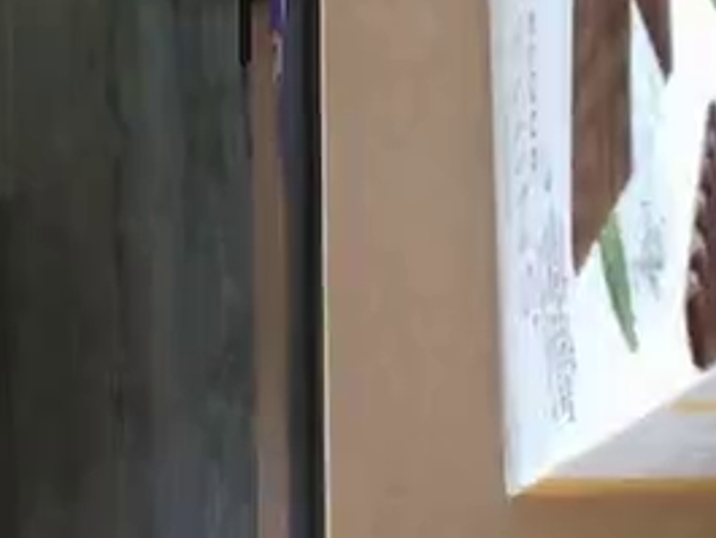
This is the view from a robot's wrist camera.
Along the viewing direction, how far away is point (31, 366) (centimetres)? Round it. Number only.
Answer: 98
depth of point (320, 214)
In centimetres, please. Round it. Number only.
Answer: 28
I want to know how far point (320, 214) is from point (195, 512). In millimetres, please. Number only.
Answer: 713
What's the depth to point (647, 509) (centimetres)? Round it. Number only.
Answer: 26
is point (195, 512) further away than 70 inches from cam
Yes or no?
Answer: No
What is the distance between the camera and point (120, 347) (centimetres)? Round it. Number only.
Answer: 99
